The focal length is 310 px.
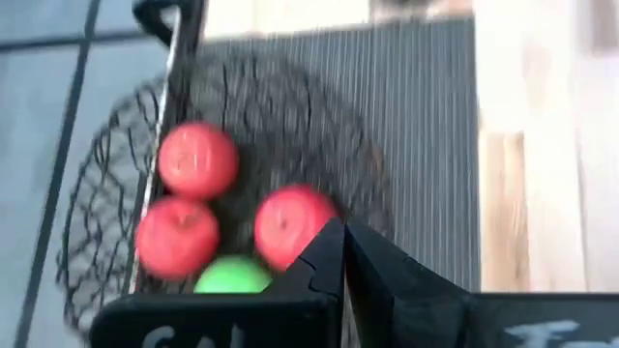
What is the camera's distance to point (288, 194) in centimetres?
29.0

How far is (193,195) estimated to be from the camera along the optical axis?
328 millimetres

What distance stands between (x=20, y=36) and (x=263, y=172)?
2.380 m

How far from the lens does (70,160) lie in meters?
1.528

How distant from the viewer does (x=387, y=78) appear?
0.365 meters

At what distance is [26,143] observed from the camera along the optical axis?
167.7 cm

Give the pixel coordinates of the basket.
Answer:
(115, 222)

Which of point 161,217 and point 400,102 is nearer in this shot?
point 161,217

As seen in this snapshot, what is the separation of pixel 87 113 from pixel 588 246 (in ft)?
6.359

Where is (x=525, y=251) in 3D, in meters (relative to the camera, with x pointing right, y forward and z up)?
(0.203, 0.295, -0.071)

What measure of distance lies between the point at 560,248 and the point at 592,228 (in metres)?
0.033

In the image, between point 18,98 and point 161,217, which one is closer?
point 161,217

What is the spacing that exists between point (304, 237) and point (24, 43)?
2.437m

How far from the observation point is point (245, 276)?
29.1 cm

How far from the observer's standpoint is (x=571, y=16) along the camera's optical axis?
32.7cm

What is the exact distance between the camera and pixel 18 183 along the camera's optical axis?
1.670 metres

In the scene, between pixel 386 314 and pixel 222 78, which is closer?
pixel 386 314

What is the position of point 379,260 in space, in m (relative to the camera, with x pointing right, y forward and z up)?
(0.016, 0.072, -0.019)
